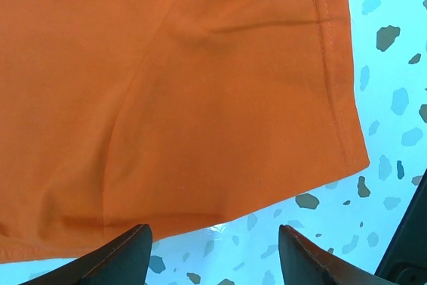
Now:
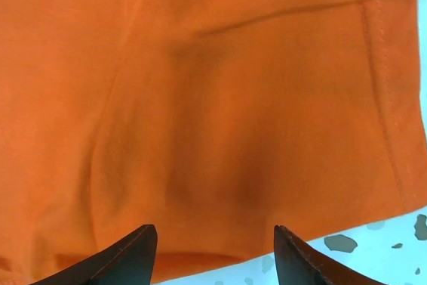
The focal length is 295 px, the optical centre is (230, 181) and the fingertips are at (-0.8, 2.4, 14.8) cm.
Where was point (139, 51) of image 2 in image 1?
[165, 40]
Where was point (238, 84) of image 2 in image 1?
[235, 72]
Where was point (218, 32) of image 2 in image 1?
[225, 32]
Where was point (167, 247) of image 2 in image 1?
[168, 208]
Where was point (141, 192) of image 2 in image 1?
[151, 157]
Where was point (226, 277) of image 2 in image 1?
[217, 236]
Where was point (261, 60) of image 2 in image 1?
[252, 55]
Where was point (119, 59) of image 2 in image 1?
[149, 44]
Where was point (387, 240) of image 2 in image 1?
[339, 197]
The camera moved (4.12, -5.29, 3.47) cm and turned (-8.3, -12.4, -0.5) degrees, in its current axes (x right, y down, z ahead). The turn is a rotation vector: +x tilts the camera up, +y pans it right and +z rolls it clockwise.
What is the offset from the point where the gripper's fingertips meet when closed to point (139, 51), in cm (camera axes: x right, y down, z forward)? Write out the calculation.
Same point in image 1: (165, 40)
Lens distortion: small
Without the rotation = (165, 40) rotated by (8.3, 12.4, 0.5) degrees = (229, -13)
Parallax in x = 229 - 139 = 90 px
Pixels from centre = 229 - 230 = -1 px
Depth = (focal length * move right - pixels from centre * move ahead) / parallax = (295 * 4.12 - (-1) * 3.47) / 90 = (1215.4 - (-3.47)) / 90 = 1218.87 / 90 = 13.5 cm
Right of the camera = (x - centre x) * depth / focal length = (139 - 230) * 13.5 / 295 = -4.2 cm
Down from the camera = (y - centre y) * depth / focal length = (51 - 181) * 13.5 / 295 = -5.9 cm
From the fingertips = (right, down, depth) - fingertips = (-4.2, -5.9, 13.5) - (-0.8, 2.4, 14.8) = (-3.4, -8.3, -1.3) cm
Between the fingers? no
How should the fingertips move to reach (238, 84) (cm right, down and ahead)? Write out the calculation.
Same point in image 1: (235, 72)
Lens distortion: small
Without the rotation = (235, 72) rotated by (8.3, 12.4, 0.5) degrees = (304, 16)
Parallax in y = 16 - 84 = -68 px
Pixels from centre = 16 - 181 = -165 px
Depth = (focal length * move down - pixels from centre * move ahead) / parallax = (295 * (-5.29) - (-165) * 3.47) / (-68) = (-1560.55 - (-572.55)) / (-68) = -988 / (-68) = 14.5 cm
Right of the camera = (x - centre x) * depth / focal length = (238 - 230) * 14.5 / 295 = 0.4 cm
Down from the camera = (y - centre y) * depth / focal length = (84 - 181) * 14.5 / 295 = -4.8 cm
From the fingertips = (right, down, depth) - fingertips = (0.4, -4.8, 14.5) - (-0.8, 2.4, 14.8) = (1.2, -7.2, -0.3) cm
Between the fingers? no
